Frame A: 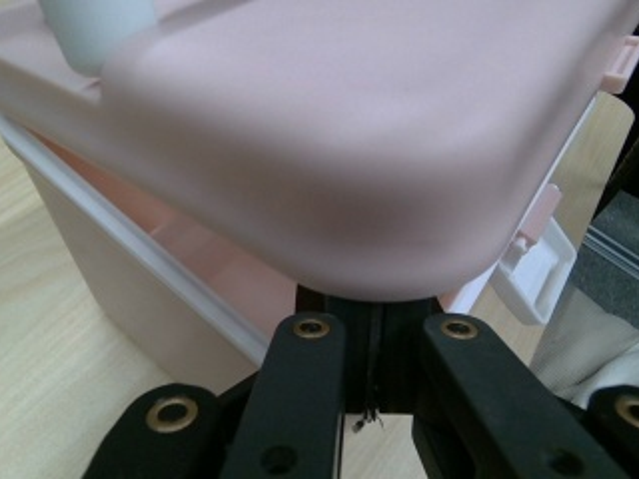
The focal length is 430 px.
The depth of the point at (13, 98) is 11.6 cm.
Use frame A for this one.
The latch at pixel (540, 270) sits 16.9 cm from the camera.
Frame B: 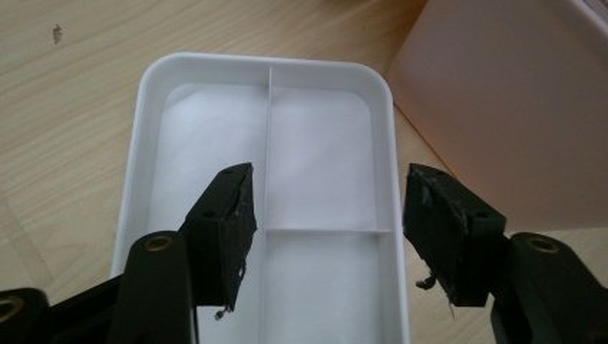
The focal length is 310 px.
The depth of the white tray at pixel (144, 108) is 19.0 cm.
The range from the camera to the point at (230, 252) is 7.6 cm.
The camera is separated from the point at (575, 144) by 13.1 cm.
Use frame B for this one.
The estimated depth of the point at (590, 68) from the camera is 11.2 cm.
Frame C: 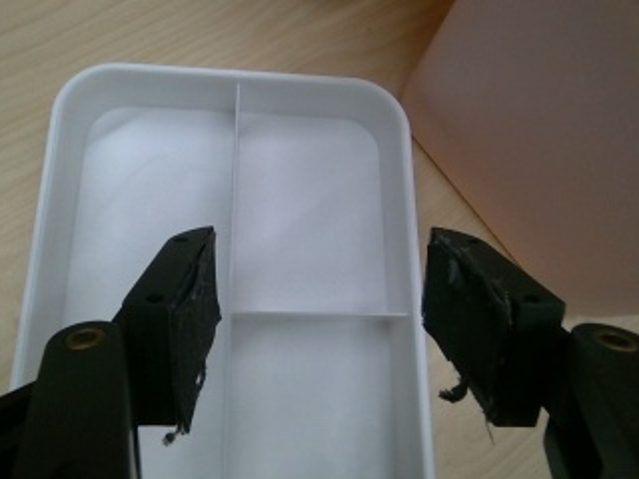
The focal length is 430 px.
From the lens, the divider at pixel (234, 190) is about 20.1 cm away.
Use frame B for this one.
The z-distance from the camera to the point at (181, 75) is 21.5 cm.
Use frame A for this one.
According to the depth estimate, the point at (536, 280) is 16.6 cm from the camera.
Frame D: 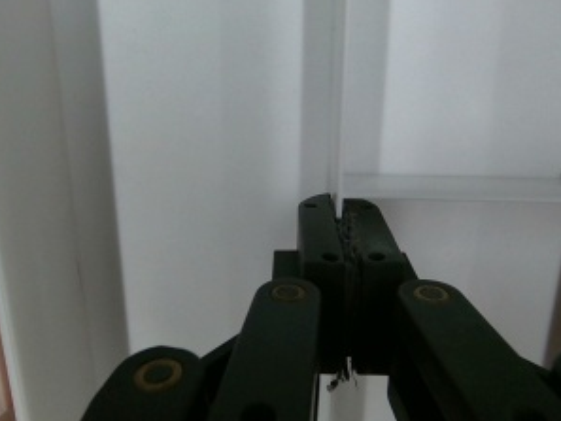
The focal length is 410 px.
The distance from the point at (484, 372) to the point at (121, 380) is 4.9 cm.
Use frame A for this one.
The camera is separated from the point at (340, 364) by 6.4 cm.
